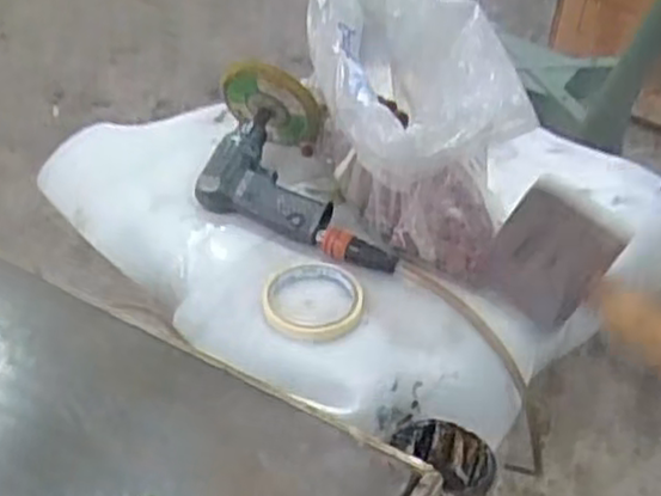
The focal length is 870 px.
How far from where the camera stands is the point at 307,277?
2.604ft

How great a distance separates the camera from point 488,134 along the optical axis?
0.744m

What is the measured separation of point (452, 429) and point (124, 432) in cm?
27.9

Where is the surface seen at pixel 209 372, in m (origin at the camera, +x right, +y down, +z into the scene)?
(-0.099, 0.101, 0.702)

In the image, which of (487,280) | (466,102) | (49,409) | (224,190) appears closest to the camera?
(487,280)

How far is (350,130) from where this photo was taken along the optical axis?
0.760m

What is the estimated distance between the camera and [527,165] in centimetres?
97.7

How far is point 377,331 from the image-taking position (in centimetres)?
76.0

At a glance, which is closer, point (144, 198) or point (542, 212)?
point (542, 212)

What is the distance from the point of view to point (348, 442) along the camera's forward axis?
66.7 cm

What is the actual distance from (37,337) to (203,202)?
233 mm

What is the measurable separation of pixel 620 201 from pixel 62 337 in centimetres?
58.4

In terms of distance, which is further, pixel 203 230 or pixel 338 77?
pixel 203 230

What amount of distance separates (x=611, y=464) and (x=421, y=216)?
90.0 centimetres

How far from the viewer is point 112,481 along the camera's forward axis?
61.7 cm

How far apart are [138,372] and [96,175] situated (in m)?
0.330

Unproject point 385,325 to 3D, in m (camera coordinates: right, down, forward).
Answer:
(0.048, 0.069, 0.768)

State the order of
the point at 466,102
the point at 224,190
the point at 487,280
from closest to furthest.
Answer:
the point at 487,280 → the point at 466,102 → the point at 224,190

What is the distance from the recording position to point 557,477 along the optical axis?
1.485 metres

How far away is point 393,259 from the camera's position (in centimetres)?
81.1

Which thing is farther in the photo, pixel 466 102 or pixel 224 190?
pixel 224 190

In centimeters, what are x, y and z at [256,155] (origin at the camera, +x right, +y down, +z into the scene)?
(-7.5, -9.2, 87.6)

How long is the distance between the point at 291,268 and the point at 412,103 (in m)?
0.248
